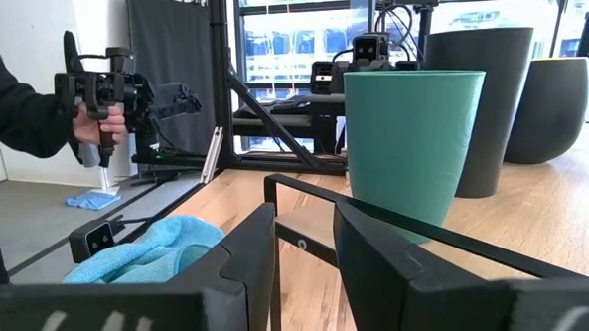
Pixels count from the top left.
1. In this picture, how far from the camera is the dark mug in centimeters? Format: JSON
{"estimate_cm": 30.9}
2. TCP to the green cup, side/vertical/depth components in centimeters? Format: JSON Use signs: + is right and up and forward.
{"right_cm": 6.1, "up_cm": 0.0, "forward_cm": 6.6}
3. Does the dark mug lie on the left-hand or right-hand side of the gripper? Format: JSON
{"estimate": "right"}
